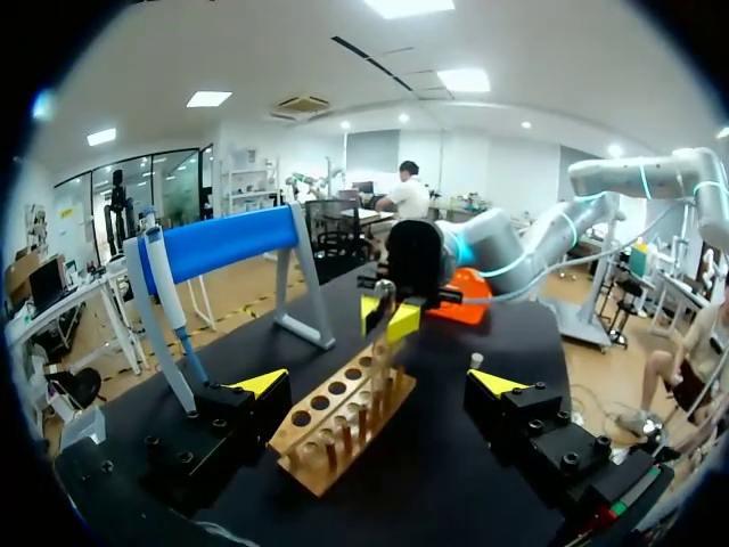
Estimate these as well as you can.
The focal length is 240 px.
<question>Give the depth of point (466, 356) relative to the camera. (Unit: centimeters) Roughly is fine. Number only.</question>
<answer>45</answer>
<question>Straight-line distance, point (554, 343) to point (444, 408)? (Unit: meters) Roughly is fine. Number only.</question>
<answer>0.37</answer>
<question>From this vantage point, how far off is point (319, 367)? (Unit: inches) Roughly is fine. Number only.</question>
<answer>16</answer>
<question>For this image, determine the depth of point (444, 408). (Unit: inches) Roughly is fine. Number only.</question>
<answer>13</answer>
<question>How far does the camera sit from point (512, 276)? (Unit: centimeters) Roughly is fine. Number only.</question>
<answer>38</answer>
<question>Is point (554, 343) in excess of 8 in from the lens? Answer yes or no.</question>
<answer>Yes.</answer>
